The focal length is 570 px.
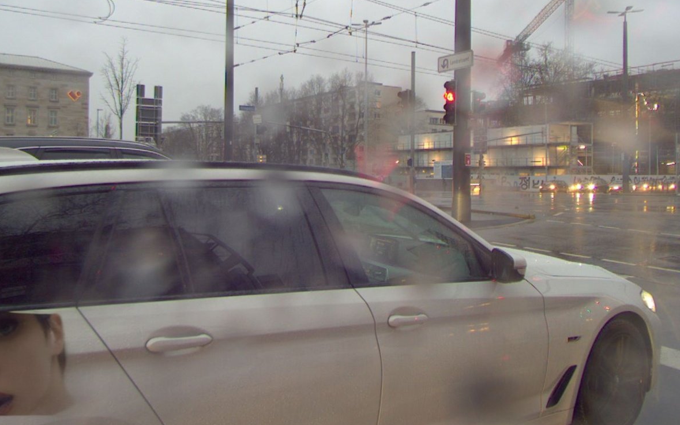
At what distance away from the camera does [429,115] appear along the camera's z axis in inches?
600

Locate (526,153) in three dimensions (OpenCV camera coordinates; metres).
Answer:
(25.09, -7.84, 79.28)

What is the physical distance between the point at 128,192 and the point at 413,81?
45.7 feet

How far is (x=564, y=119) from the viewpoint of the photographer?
79555 millimetres

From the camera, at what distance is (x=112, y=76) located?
67.1 ft

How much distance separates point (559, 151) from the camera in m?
78.9

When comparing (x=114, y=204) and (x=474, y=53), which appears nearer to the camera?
(x=114, y=204)

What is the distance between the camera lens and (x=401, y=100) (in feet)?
50.6

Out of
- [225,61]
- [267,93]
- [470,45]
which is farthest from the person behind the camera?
[225,61]

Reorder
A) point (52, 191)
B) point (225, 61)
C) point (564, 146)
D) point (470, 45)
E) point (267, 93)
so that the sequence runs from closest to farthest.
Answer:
point (52, 191), point (470, 45), point (267, 93), point (225, 61), point (564, 146)

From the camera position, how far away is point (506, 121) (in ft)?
268

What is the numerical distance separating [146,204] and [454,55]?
13.8 metres

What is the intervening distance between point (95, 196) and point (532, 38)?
14.1 meters

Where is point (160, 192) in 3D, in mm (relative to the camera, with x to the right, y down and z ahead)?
(-677, -71, 2090)

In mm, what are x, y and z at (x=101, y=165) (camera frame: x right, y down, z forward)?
(-861, -159, 1982)

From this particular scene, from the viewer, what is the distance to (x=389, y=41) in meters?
15.0

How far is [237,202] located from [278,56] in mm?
21449

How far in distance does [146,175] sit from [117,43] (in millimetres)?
21329

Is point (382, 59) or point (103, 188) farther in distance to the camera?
point (382, 59)

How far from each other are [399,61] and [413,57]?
384 millimetres

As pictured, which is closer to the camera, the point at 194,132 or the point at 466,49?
the point at 194,132

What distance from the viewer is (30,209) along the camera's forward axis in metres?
1.84

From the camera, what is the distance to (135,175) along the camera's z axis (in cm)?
200
